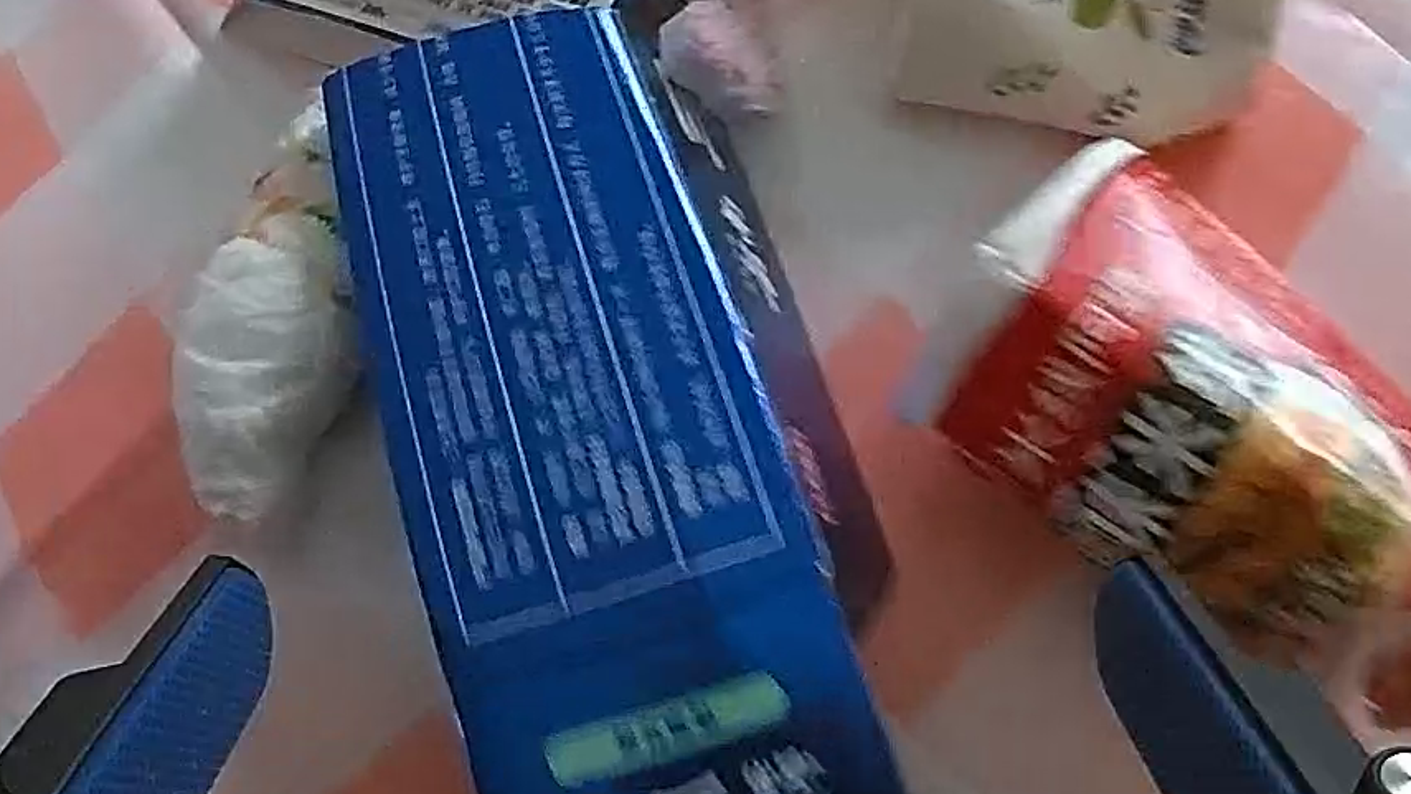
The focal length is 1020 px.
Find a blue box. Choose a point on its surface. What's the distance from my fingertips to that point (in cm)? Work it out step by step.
Where the fingertips would meet: at (697, 568), depth: about 12.9 cm
Blue box: at (599, 464), depth: about 14.4 cm
Forward = object depth - fingertip depth = 14.4 - 12.9 = 1.5 cm
Right of the fingertips: about -1.4 cm
Down from the fingertips: about -1.1 cm
Straight-line distance = sqrt(forward^2 + right^2 + down^2) = sqrt(1.5^2 + (-1.4)^2 + (-1.1)^2) = 2.3 cm
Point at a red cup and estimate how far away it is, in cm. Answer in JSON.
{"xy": [1202, 415], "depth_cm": 13.1}
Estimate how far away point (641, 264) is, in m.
0.157
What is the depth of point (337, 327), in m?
0.170
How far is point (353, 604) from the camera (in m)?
0.175
